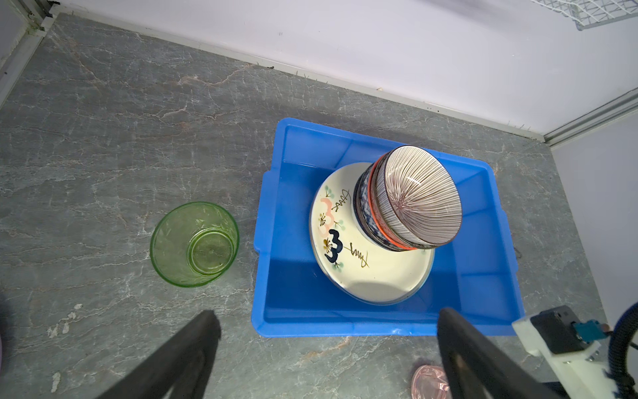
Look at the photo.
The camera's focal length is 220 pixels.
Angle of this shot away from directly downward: 24 degrees
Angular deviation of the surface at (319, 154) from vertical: 1 degree
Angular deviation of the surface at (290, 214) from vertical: 89 degrees
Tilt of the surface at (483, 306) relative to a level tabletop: 89 degrees
